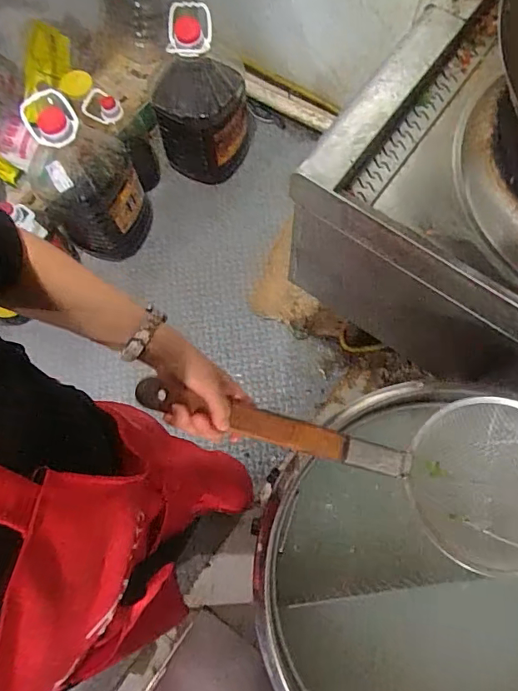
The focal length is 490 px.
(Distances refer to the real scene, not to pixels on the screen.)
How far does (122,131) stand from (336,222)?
3.618ft

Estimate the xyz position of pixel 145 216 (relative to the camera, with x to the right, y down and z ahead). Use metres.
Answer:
(-0.368, -0.419, 1.594)

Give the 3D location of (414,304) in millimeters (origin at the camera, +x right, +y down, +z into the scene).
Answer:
(285, -76, 904)

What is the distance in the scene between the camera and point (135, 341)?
1.716 feet

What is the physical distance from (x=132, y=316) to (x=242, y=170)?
1.355m

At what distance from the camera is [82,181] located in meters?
1.337

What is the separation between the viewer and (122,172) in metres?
1.387

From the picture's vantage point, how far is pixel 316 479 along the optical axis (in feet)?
2.613

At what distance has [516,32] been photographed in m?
0.761

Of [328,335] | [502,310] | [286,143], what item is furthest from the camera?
[286,143]

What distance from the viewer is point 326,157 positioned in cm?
81.2

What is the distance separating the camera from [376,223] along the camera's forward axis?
768mm

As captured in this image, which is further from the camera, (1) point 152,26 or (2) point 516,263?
(1) point 152,26

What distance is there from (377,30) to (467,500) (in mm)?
1395

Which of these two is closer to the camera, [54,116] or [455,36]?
[455,36]

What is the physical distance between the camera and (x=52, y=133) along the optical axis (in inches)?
47.23

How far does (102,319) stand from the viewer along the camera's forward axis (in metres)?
0.509

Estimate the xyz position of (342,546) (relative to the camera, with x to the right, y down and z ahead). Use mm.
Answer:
(128, 309, 756)

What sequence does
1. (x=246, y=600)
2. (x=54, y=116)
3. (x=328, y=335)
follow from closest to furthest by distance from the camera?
(x=54, y=116) → (x=246, y=600) → (x=328, y=335)

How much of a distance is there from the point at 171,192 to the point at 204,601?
1294mm

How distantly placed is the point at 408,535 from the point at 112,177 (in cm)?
117.7

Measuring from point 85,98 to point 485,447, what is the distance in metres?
1.368

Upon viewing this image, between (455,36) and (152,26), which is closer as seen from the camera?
(455,36)
